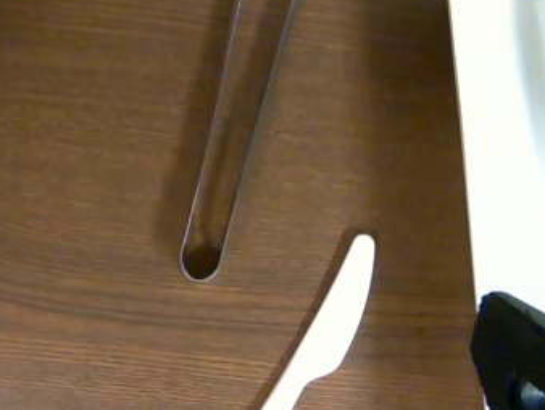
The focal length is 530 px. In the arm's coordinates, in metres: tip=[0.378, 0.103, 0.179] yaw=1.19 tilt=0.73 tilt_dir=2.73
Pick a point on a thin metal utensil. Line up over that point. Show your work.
Thin metal utensil: at (205, 265)
Where the gripper would land: (218, 298)
Gap right in the picture: about -0.008 m
Gap up in the picture: about 0.017 m
Picture right, in the arm's axes = (cos(yaw), sin(yaw)) = (cos(1.19), sin(1.19)) = (0.372, 0.928)
Picture up, in the arm's axes = (-sin(yaw), cos(yaw)) = (-0.928, 0.372)
Move = gap right * picture right + gap up * picture up = -0.008 * (0.372, 0.928) + 0.017 * (-0.928, 0.372) = (-0.019, -0.001) m
Target = tip + move = (0.378, 0.103) + (-0.019, -0.001) = (0.359, 0.102) m
Length of the move = sqrt((-0.019)^2 + (-0.001)^2) = 0.019 m
Lined up already (within 0.02 m)? 0.019 < 0.02, so yes
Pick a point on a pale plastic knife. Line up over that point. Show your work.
Pale plastic knife: at (316, 360)
Where the gripper would land: (218, 298)
Gap right in the picture: about 0.051 m
Gap up in the picture: about -0.030 m
Picture right, in the arm's axes = (cos(yaw), sin(yaw)) = (cos(1.19), sin(1.19)) = (0.372, 0.928)
Picture up, in the arm's axes = (-sin(yaw), cos(yaw)) = (-0.928, 0.372)
Move = gap right * picture right + gap up * picture up = 0.051 * (0.372, 0.928) + (-0.030) * (-0.928, 0.372) = (0.047, 0.036) m
Target = tip + move = (0.378, 0.103) + (0.047, 0.036) = (0.425, 0.139) m
Length of the move = sqrt(0.047^2 + 0.036^2) = 0.059 m
Lined up already (within 0.02 m)? 0.059 >= 0.02, so no
